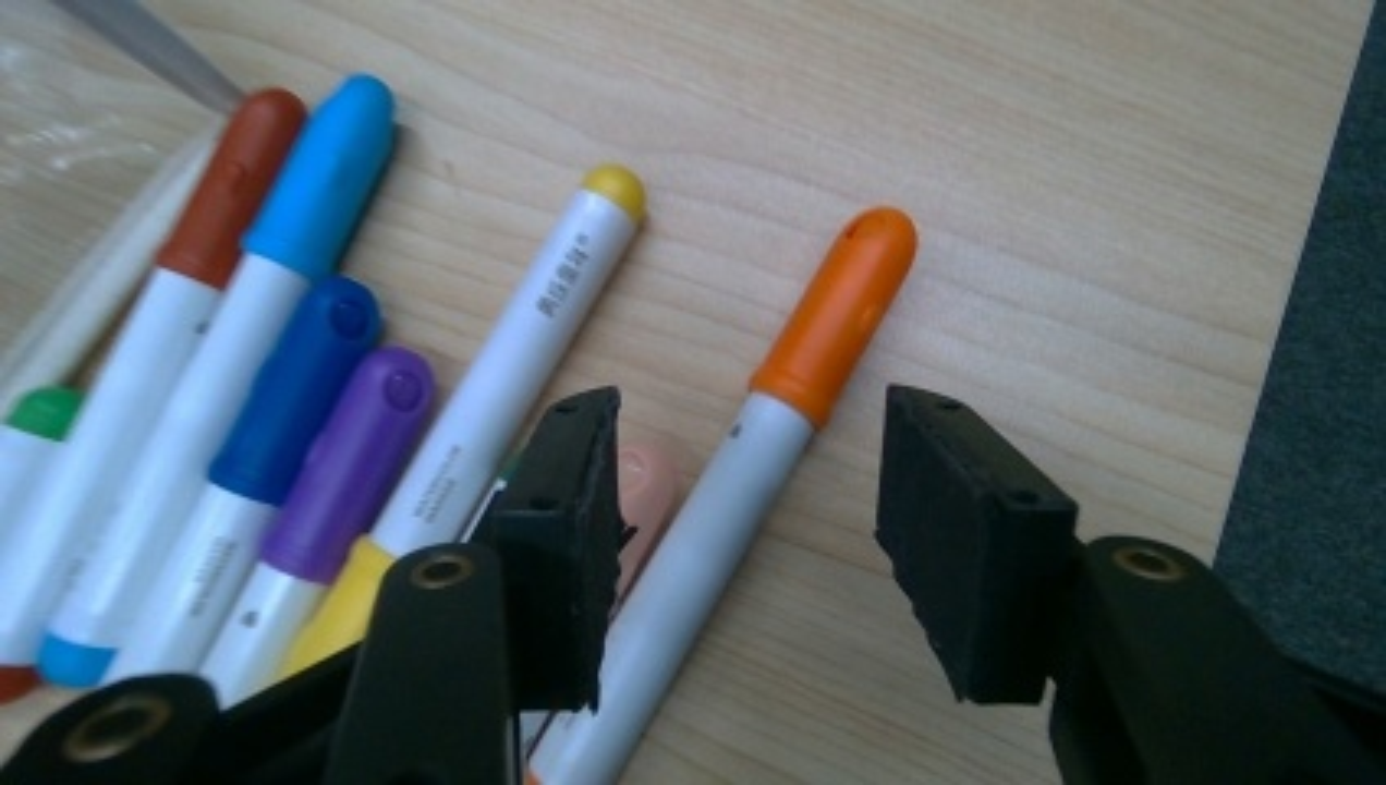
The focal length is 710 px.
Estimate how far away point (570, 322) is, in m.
0.144
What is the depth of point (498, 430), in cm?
13.9
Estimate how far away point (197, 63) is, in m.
0.148
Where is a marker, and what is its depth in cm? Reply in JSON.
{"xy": [590, 744], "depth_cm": 12.5}
